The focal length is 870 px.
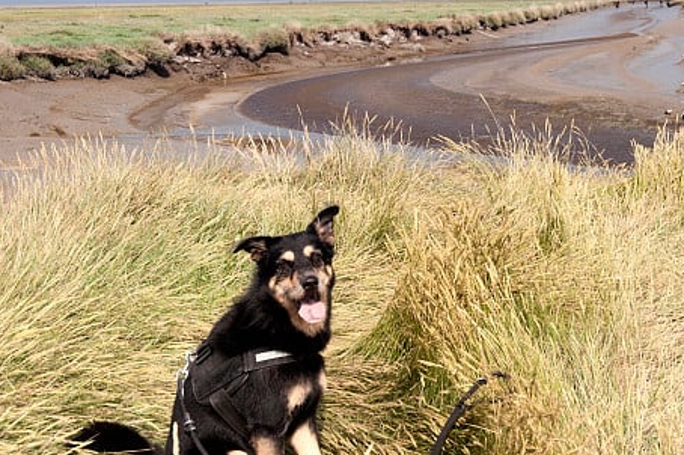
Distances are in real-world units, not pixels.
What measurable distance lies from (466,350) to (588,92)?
23.8 meters

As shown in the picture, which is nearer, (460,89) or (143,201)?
(143,201)

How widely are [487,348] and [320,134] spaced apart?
55.6 ft

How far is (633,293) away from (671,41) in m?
47.8

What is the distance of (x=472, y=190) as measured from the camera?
26.2 feet

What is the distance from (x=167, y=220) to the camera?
7044 mm

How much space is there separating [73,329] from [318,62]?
37.9m

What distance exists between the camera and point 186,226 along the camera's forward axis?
23.4ft

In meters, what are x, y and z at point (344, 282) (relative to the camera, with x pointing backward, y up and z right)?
(-6.69, -0.42, 0.02)

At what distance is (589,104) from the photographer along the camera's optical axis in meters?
24.0

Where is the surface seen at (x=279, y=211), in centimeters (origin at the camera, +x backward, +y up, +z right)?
(-761, 14, -53)

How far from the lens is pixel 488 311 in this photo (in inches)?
183

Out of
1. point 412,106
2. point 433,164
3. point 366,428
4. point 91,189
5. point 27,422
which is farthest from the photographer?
point 412,106

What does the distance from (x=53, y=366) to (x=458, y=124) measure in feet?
59.7

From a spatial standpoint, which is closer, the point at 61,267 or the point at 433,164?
the point at 61,267

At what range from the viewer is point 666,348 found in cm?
440

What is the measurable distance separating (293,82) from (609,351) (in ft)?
98.5

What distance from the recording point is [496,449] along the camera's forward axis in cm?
362

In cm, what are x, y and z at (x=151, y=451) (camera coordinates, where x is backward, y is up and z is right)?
(-400, -100, -85)

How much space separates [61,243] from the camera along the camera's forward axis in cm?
575

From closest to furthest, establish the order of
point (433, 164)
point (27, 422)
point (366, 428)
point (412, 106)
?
1. point (27, 422)
2. point (366, 428)
3. point (433, 164)
4. point (412, 106)

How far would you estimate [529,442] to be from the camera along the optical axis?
3.51 meters

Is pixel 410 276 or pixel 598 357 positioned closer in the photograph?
pixel 598 357
